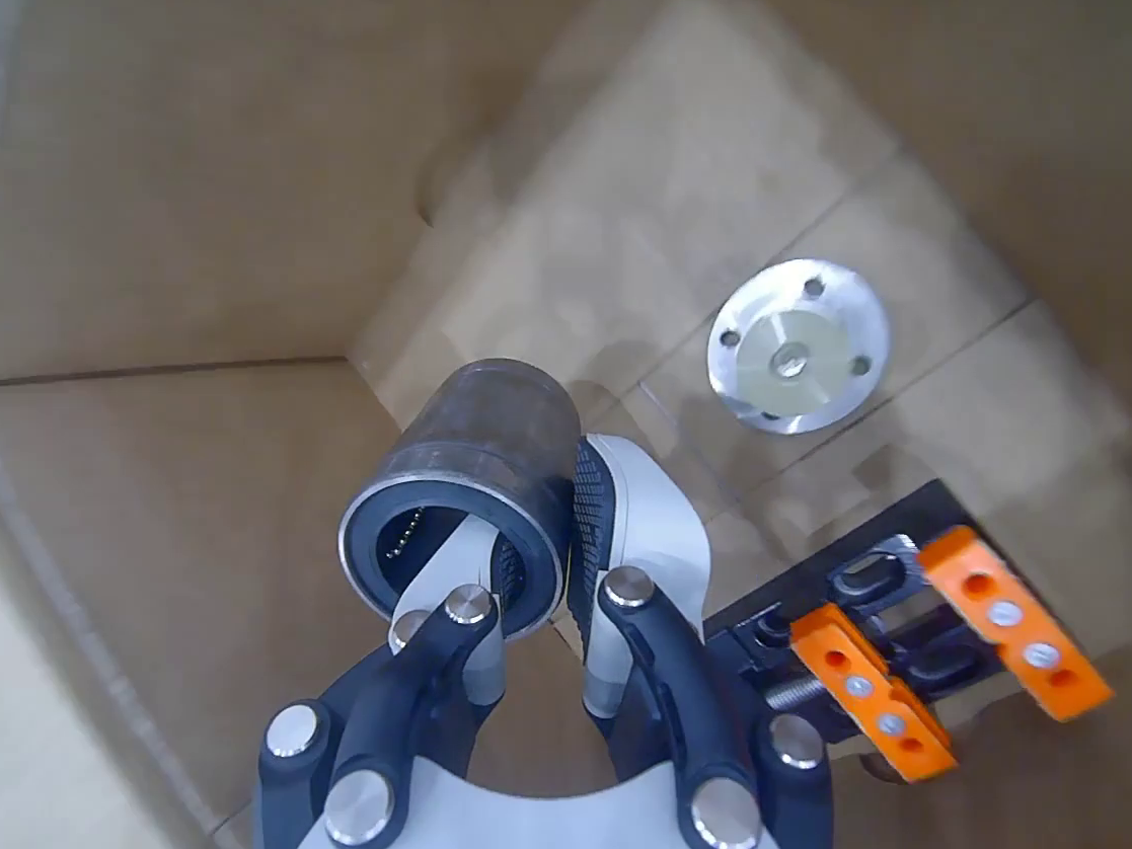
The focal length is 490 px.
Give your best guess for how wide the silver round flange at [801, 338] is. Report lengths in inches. 2.4 in
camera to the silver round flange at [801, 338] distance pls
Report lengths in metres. 0.167 m
